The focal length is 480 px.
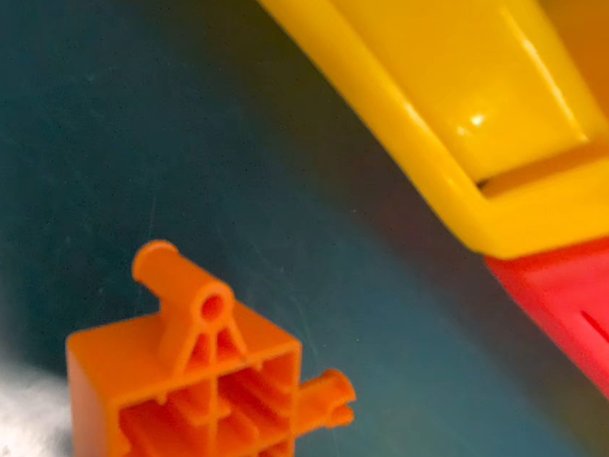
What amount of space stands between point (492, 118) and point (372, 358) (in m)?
0.078

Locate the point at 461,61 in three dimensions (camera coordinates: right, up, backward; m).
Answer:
(0.021, 0.022, -0.076)

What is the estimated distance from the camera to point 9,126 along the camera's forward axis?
86mm

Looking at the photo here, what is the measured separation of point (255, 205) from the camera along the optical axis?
0.116 metres

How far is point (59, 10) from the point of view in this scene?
8.6 cm

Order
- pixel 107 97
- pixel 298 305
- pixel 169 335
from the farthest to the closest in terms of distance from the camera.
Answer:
pixel 298 305 > pixel 107 97 > pixel 169 335

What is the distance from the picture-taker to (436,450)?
0.528ft

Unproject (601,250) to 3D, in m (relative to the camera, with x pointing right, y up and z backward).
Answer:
(0.045, -0.003, -0.093)

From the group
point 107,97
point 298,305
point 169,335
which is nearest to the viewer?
point 169,335

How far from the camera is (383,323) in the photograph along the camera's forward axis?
0.463 ft

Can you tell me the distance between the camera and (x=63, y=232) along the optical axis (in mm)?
96

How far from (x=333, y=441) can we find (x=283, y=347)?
78mm

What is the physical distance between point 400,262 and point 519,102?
6.5cm

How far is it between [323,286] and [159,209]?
0.047 meters

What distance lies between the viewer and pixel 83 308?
102 mm

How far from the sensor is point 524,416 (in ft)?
0.570

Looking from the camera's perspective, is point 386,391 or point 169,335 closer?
point 169,335

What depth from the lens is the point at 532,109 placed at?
3.16 inches

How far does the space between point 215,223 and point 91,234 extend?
0.029m

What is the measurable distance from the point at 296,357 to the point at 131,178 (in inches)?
2.01

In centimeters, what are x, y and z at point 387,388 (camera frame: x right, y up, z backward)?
(2.0, -4.1, -14.7)

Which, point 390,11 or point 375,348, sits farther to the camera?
point 375,348

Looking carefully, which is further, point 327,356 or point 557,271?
point 327,356
